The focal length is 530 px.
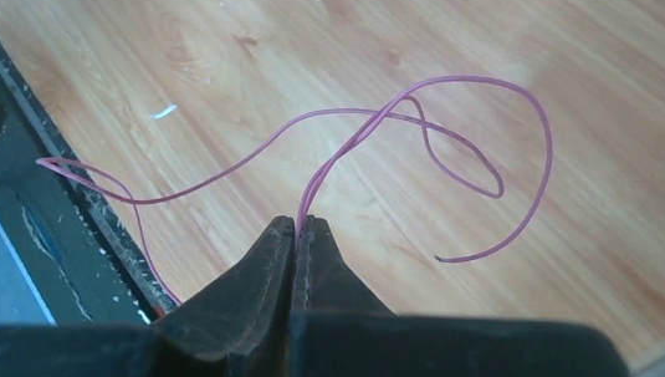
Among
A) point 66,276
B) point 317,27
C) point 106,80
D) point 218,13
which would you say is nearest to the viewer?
point 317,27

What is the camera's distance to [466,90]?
276 millimetres

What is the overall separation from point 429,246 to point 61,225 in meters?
0.377

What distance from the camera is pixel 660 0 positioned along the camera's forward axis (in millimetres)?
225

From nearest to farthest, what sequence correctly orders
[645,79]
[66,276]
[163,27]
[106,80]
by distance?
[645,79] < [163,27] < [106,80] < [66,276]

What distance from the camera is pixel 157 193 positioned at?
42.4cm

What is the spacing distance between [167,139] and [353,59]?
177 millimetres

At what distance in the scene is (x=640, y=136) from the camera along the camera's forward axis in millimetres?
236

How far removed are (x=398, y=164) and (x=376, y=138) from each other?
2.0cm

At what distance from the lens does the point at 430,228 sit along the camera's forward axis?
29.7 cm

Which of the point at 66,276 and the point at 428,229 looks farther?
the point at 66,276

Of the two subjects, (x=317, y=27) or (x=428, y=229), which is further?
(x=317, y=27)

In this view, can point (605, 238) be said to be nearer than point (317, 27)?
Yes

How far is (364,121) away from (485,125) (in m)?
0.071

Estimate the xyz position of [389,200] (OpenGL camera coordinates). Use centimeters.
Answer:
(3.3, -0.7, -30.8)

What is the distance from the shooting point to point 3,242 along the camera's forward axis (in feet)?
1.879

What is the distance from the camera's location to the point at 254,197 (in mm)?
367

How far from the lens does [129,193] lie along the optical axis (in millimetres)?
445

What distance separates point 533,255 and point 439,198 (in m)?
0.055

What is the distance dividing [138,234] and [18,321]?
0.245m

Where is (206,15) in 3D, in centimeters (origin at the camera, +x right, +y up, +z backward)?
(-8.9, 12.3, -37.1)

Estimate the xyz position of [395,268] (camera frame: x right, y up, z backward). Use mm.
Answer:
(36, -46, -312)

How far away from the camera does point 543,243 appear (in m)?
0.264
